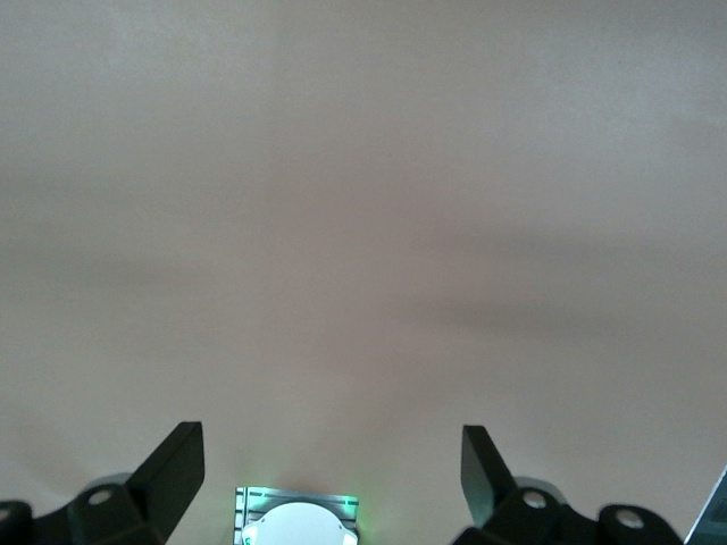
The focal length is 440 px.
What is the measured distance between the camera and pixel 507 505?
0.103 m

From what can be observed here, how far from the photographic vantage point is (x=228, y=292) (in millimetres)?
574

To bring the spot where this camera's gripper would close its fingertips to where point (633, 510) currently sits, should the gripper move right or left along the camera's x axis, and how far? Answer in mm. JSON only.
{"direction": "right", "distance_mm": 70}

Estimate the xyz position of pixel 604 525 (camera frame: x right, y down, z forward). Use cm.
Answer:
(5.2, 5.5, 9.6)

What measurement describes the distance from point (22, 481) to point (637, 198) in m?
0.974

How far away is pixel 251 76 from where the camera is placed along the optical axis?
0.488 metres

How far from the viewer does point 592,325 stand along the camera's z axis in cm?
59.7

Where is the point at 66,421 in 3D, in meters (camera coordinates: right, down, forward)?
(-0.441, 0.217, 0.640)

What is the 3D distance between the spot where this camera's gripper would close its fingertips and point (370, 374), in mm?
461

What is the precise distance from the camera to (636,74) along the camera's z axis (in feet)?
1.616

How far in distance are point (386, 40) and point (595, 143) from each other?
0.894ft

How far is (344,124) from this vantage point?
506 millimetres

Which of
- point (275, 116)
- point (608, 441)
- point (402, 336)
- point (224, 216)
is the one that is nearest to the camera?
point (275, 116)

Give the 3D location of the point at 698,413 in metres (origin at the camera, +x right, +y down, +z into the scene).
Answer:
(0.495, 0.209, 0.650)

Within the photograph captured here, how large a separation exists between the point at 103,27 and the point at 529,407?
0.718 m

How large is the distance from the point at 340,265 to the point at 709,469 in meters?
0.667

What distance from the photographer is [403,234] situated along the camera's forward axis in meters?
0.550

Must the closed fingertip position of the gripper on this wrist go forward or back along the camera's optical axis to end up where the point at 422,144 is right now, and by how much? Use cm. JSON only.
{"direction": "forward", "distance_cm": 35.1}

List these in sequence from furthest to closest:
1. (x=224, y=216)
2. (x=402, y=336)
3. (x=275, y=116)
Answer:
(x=402, y=336), (x=224, y=216), (x=275, y=116)

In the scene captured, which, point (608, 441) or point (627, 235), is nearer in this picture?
point (627, 235)

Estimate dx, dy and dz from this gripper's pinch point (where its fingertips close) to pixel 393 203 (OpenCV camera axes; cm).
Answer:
(4.4, -14.6, 37.4)

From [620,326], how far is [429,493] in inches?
15.10

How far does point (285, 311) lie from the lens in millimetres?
584

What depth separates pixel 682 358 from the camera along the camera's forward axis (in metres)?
0.618

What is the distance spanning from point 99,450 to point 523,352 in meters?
0.642

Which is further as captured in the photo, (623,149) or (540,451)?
(540,451)

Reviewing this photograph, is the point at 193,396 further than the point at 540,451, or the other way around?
the point at 540,451
